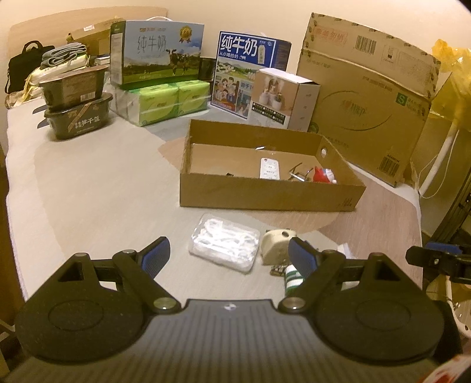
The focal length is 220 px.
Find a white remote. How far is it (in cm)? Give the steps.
Pixel: (269, 168)
Edges: (260, 168), (279, 169)
Apparent span = √((279 - 260)² + (169 - 168)²) = 19 px
Physical span ≈ 4.0 cm
Depth = focal length × physical span / apparent span = 220 × 4.0 / 19 = 46.3 cm
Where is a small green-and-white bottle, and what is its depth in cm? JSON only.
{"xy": [293, 278], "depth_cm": 24.2}
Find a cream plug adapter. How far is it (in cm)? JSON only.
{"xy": [275, 246], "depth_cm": 26.1}
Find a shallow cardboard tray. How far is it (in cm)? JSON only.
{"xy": [265, 191], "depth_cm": 33.7}
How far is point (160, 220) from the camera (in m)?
0.315
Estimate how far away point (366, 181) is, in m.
0.510
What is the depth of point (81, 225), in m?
0.274
